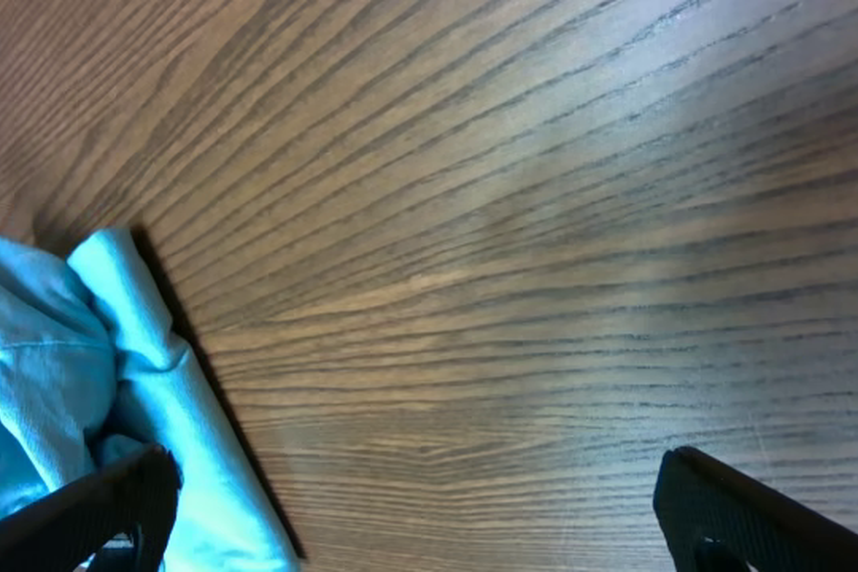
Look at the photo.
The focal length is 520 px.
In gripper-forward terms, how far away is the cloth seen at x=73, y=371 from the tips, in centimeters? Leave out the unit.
14.3
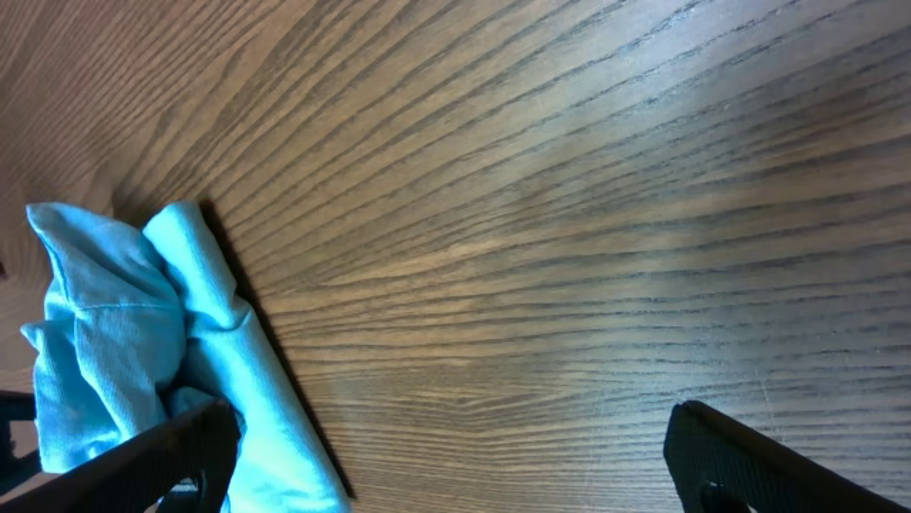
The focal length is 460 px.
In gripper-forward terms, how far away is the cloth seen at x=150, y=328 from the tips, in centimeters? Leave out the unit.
14.1
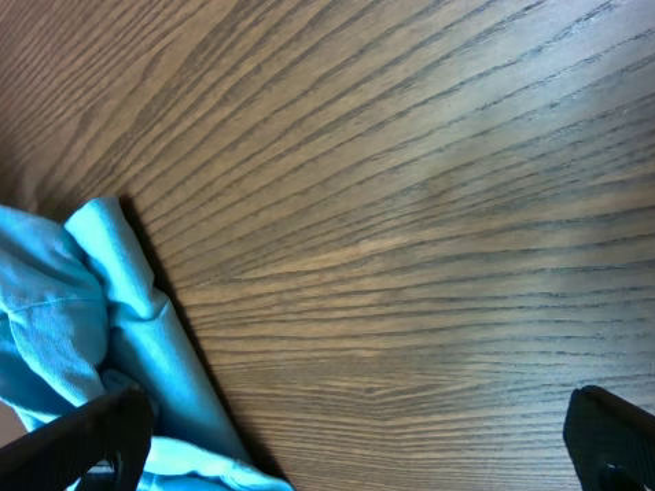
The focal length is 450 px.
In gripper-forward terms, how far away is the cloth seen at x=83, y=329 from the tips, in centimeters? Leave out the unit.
13.2
